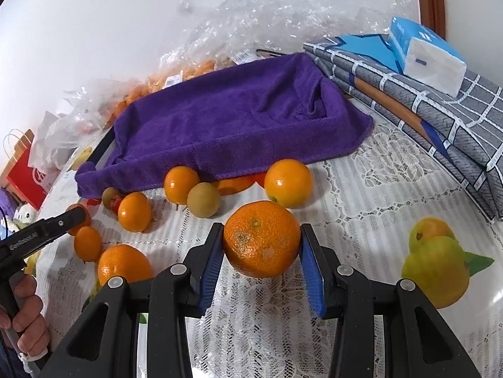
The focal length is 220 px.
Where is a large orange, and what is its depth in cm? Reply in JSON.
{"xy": [262, 233], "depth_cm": 9.7}
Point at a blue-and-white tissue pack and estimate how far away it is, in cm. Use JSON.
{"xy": [425, 58], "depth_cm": 17.0}
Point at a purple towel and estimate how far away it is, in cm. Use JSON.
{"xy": [227, 123], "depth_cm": 24.7}
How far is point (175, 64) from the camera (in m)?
0.409
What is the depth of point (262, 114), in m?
0.237
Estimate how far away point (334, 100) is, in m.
0.178
